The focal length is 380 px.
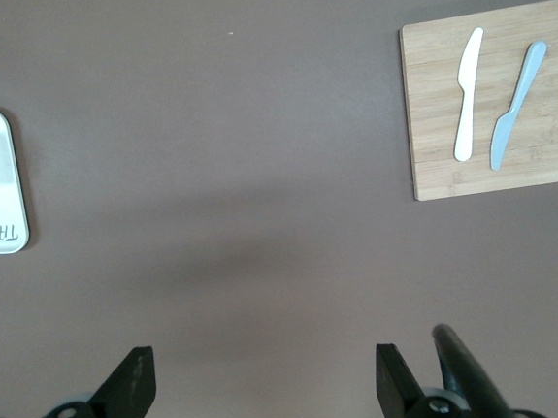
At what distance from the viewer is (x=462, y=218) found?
0.542 metres

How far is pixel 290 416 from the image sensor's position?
61.6cm

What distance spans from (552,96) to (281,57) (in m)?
0.370

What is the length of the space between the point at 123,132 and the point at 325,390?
510 mm

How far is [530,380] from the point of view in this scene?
0.578 meters

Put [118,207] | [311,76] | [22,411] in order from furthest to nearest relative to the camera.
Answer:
[22,411] > [118,207] > [311,76]

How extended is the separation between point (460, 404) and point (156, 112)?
0.536 meters

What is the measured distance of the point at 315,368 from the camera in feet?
1.962

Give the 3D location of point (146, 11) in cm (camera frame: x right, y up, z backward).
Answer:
(-18.3, 27.3, -52.3)

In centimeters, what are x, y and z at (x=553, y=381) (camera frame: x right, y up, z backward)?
(43.7, -27.5, -57.6)

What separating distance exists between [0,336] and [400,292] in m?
0.654

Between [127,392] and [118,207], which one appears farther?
[118,207]

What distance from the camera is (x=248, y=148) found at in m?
0.546

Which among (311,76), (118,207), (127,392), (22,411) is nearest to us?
(127,392)

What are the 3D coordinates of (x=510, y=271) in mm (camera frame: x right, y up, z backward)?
(349, -94, -551)

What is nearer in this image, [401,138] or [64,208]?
[401,138]

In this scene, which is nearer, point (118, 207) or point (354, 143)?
point (354, 143)

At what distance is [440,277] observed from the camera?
56.0 centimetres

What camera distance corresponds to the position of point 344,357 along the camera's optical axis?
59.1 centimetres

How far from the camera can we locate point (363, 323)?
0.580 metres

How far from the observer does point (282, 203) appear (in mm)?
556

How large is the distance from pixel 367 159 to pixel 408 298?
8.75 inches

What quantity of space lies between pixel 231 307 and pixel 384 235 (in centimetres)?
26.2
